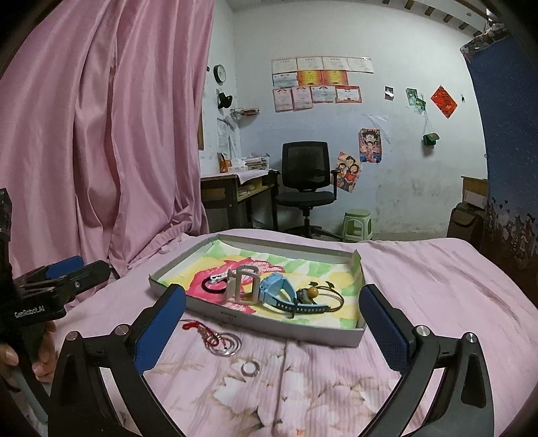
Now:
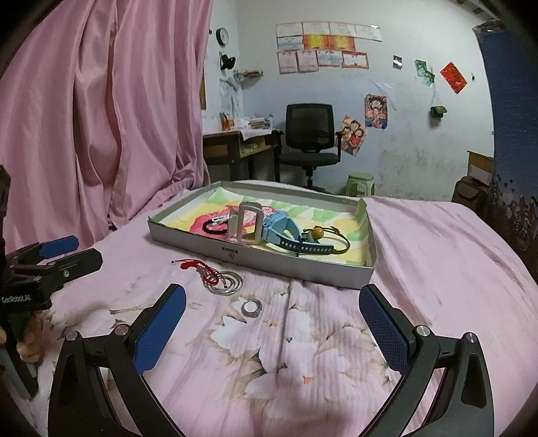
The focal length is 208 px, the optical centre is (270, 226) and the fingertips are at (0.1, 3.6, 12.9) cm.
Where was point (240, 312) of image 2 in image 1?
[240, 372]
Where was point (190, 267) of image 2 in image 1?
[191, 328]
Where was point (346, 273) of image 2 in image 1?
[339, 335]
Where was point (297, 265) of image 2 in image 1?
[292, 329]
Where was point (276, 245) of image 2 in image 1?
[272, 306]
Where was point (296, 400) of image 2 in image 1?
out of view
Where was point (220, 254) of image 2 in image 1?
[219, 316]
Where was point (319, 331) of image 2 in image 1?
[312, 390]
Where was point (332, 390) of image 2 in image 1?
out of view
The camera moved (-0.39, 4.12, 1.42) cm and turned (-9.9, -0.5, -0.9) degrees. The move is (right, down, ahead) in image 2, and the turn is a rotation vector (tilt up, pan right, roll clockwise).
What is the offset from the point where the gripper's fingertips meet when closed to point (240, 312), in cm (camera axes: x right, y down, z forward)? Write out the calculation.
Same point in image 1: (240, 372)
Lens distortion: too large to triangulate
Depth by eye ≈ 20.2 cm
Right of the camera ≈ -3.1 cm
Down from the camera ≈ 8.9 cm
Offset = (right, down, depth) - fingertips = (-3.1, 8.9, 20.2) - (0.1, 3.6, 12.9) = (-3.2, 5.3, 7.3) cm
Between the fingers? no
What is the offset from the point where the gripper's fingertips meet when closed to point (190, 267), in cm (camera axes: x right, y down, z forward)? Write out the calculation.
Same point in image 1: (191, 328)
Lens distortion: too large to triangulate
Depth by eye ≈ 25.7 cm
Right of the camera ≈ -10.6 cm
Down from the camera ≈ 5.5 cm
Offset = (right, down, depth) - fingertips = (-10.6, 5.5, 25.7) - (0.1, 3.6, 12.9) = (-10.7, 1.9, 12.8) cm
Between the fingers? no
